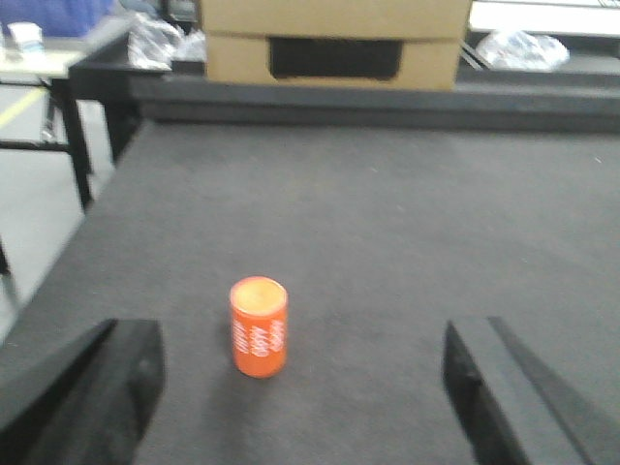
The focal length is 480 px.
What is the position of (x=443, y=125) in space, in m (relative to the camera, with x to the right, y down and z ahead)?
(0.276, -0.166, 0.905)

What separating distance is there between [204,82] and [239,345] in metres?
0.57

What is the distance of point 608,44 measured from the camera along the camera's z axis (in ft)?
5.85

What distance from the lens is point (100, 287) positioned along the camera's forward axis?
0.53 m

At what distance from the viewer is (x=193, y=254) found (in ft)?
1.90

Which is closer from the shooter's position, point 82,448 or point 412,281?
point 82,448

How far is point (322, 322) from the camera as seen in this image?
48.9 centimetres

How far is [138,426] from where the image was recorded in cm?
9.8

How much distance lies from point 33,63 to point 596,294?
1.37 m

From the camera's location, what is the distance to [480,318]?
19.69 inches

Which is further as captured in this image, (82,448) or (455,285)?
(455,285)

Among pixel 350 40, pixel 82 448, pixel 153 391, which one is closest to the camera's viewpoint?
pixel 82 448

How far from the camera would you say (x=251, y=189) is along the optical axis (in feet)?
2.33

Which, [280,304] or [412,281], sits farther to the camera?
[412,281]

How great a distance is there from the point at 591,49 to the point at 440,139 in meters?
1.33

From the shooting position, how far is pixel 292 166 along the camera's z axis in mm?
771

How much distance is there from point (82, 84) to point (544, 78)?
1143mm

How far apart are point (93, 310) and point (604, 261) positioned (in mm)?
597

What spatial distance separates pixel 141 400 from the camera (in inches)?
3.87

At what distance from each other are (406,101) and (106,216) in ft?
1.81

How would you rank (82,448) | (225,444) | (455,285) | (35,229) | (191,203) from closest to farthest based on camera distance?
(82,448), (225,444), (455,285), (191,203), (35,229)

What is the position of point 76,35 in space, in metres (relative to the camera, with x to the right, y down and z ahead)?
(-0.634, -0.513, 1.384)

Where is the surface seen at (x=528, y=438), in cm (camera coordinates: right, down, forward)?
(3.5, 3.4, 7.3)
